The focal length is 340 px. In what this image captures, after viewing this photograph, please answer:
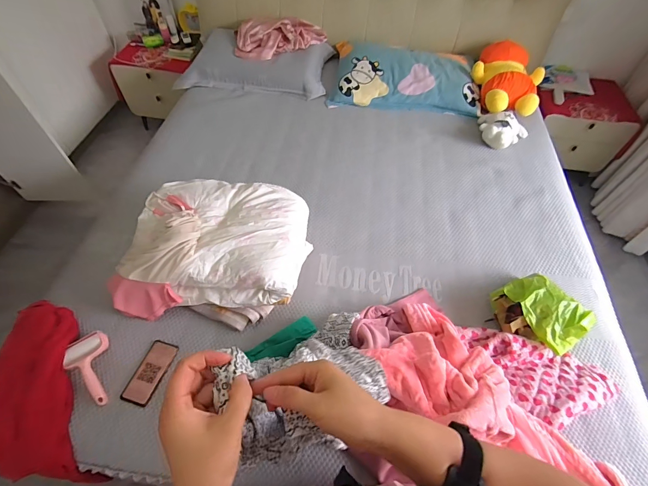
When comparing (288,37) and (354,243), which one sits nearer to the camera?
(354,243)

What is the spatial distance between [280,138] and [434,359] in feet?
3.609

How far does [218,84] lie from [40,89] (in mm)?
921

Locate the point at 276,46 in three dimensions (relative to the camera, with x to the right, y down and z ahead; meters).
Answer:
(-0.227, -0.947, 1.627)

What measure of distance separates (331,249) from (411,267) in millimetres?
264

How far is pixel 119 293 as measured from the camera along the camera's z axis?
891mm

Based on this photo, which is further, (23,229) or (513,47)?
(23,229)

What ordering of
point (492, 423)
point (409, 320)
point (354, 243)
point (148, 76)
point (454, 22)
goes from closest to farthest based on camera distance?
point (492, 423), point (409, 320), point (354, 243), point (454, 22), point (148, 76)

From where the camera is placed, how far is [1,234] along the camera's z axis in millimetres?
1645

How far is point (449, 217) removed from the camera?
1.210 meters

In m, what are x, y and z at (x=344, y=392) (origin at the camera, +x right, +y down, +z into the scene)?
(0.020, 0.144, 0.325)

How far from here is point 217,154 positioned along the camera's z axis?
4.569 feet

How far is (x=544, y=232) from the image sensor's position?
1202 mm

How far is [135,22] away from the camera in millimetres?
2015

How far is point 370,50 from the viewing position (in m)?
1.590

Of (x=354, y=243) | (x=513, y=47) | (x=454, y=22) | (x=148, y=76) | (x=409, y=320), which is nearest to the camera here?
(x=409, y=320)

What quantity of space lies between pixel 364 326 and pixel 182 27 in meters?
2.057

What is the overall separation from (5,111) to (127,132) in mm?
777

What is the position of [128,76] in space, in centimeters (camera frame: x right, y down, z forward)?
(-107.4, -91.8, 186.0)

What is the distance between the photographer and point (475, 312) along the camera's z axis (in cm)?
102.3

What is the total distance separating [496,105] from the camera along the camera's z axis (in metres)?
1.483

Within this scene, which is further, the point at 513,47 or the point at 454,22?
the point at 454,22

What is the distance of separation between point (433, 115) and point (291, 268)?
1087 millimetres
